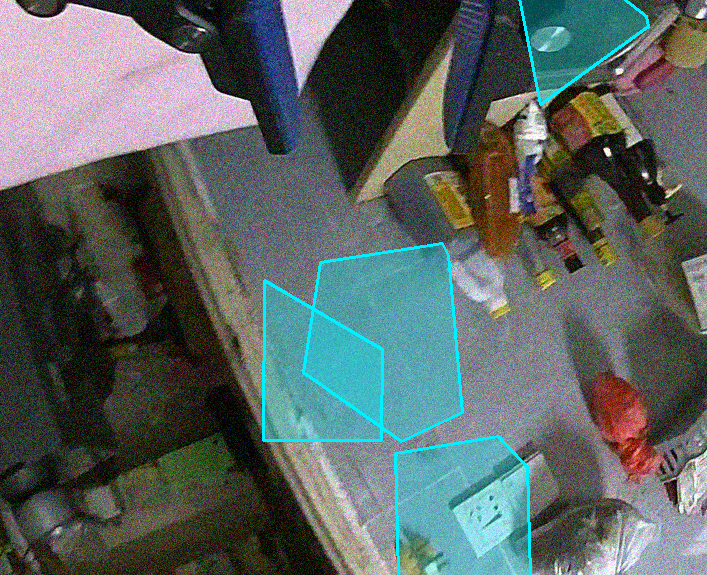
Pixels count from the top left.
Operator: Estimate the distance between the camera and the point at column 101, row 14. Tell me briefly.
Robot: I'd say 271 mm.
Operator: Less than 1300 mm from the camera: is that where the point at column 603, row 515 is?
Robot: yep
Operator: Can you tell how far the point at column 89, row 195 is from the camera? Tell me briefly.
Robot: Depth: 1556 mm.
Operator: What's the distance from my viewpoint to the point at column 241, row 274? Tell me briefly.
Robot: It's about 707 mm away.
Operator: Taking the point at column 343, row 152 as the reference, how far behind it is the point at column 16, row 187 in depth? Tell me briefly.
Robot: The gap is 386 mm.
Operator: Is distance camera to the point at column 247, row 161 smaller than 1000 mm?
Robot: yep
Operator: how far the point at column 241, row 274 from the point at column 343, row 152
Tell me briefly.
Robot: Best guess: 267 mm.
